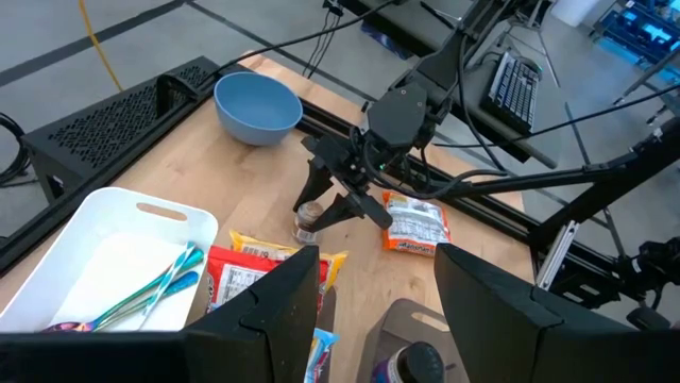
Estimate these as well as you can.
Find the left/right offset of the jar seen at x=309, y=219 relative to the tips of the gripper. left by 59 millimetres
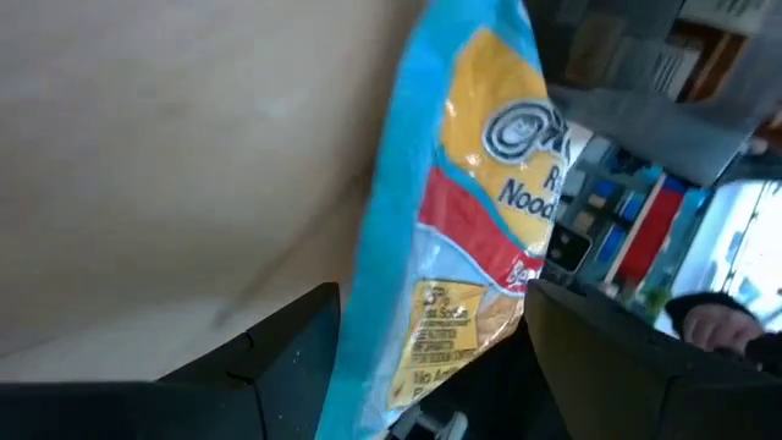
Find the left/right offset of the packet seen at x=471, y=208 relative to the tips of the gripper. right by 13 millimetres
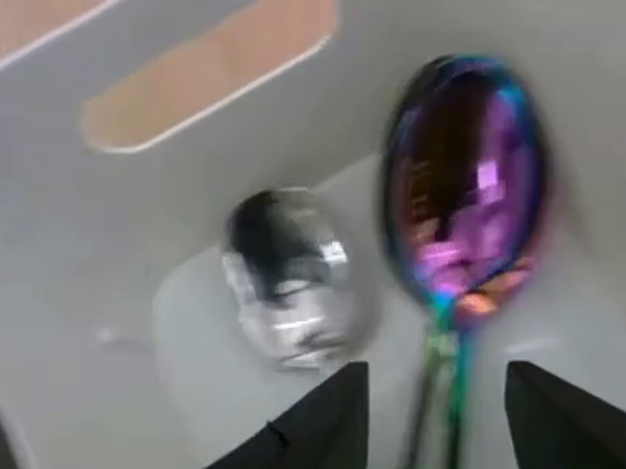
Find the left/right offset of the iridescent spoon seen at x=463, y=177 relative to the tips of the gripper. right by 8 millimetres
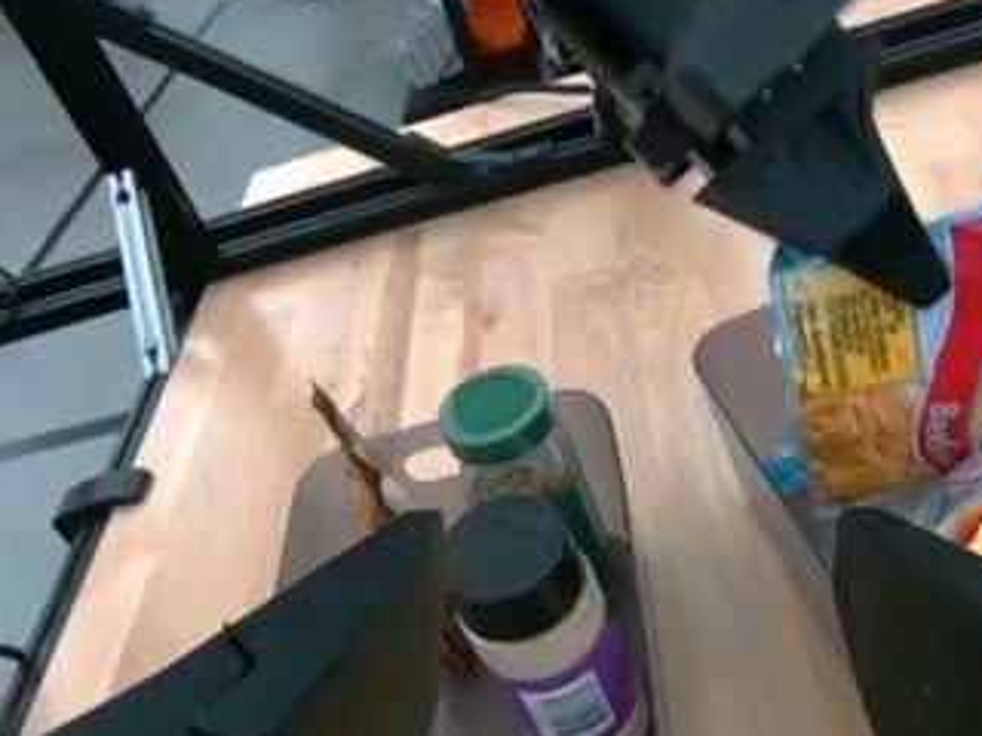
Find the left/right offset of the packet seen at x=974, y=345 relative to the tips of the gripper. right by 117 millimetres
